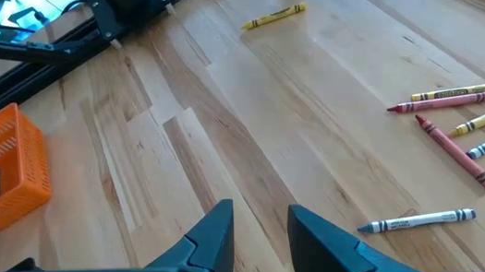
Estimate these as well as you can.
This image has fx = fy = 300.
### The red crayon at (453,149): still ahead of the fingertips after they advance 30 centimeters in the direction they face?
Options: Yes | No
No

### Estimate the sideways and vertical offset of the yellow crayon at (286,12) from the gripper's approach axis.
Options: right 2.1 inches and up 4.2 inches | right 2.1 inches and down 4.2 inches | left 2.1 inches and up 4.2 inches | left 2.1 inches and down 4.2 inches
right 2.1 inches and up 4.2 inches

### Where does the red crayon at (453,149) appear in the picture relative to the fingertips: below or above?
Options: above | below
above

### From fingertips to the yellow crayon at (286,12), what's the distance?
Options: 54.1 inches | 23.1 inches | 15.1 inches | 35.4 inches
15.1 inches

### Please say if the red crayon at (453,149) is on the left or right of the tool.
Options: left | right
right

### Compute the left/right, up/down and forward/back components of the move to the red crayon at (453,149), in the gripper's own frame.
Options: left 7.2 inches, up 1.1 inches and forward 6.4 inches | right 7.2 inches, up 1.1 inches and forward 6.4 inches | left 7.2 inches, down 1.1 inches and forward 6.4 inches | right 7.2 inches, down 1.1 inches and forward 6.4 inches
right 7.2 inches, down 1.1 inches and forward 6.4 inches

